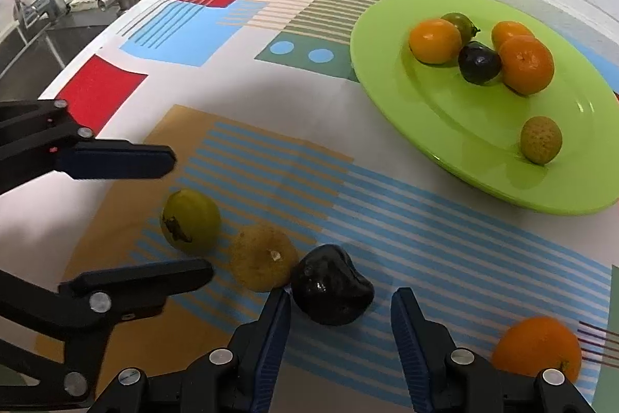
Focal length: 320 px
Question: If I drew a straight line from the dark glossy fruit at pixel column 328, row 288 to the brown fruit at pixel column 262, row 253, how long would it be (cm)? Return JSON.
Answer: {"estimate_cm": 2.9}

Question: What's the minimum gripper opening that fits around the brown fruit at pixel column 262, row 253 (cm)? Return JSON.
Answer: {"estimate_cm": 2.6}

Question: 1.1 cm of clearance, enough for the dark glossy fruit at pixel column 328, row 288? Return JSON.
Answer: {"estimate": false}

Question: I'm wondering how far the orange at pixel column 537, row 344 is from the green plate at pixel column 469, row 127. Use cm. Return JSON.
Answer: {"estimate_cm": 12.2}

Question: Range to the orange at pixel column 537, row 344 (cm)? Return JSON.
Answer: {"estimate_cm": 9.4}

